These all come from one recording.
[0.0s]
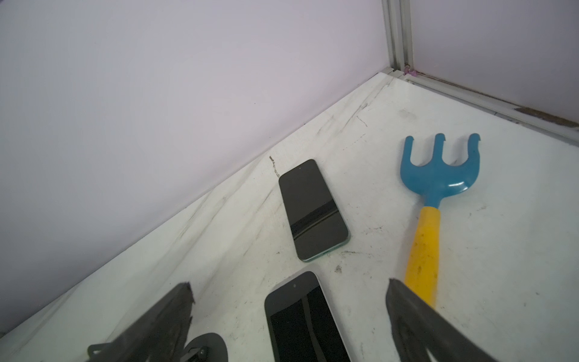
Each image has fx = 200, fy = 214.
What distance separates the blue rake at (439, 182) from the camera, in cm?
21.4
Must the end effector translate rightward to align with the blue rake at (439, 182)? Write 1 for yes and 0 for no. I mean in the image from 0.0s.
1
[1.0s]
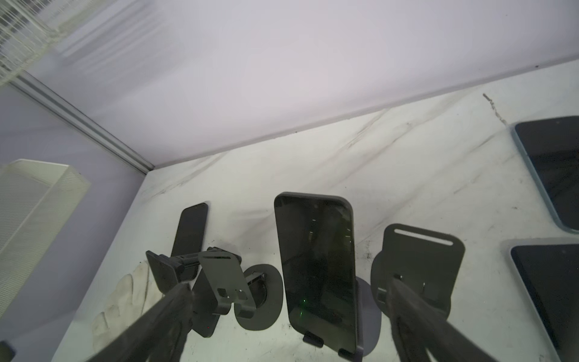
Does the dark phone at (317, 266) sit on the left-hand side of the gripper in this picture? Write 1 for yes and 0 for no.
0
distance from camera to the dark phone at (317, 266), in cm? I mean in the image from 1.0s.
18.1
